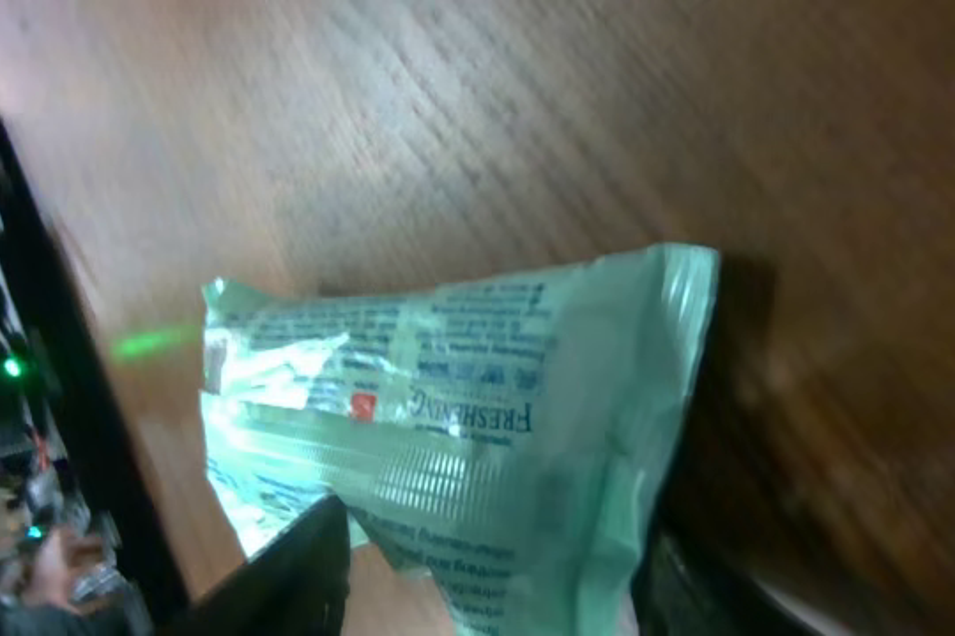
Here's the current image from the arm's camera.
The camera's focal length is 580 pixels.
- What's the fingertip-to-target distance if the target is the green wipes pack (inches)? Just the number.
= 0.9
